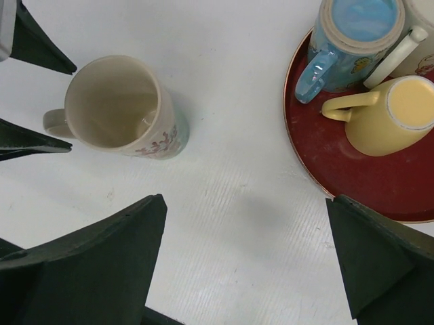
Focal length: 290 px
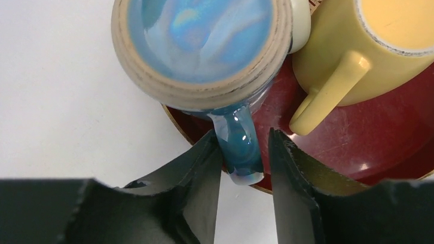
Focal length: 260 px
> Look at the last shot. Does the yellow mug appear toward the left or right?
right
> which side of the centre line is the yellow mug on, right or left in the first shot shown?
right
